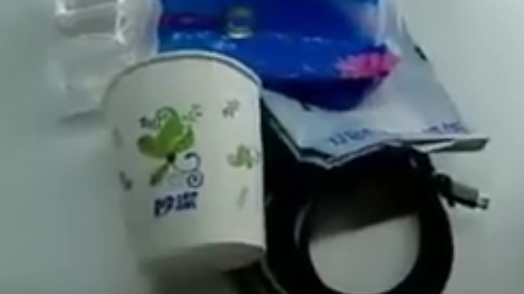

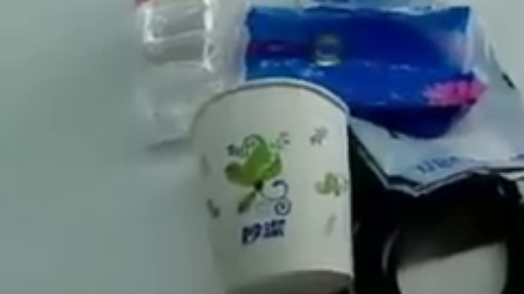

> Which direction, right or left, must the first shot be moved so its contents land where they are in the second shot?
right
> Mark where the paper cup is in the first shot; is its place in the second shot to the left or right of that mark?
right
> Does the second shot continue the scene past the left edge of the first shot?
yes
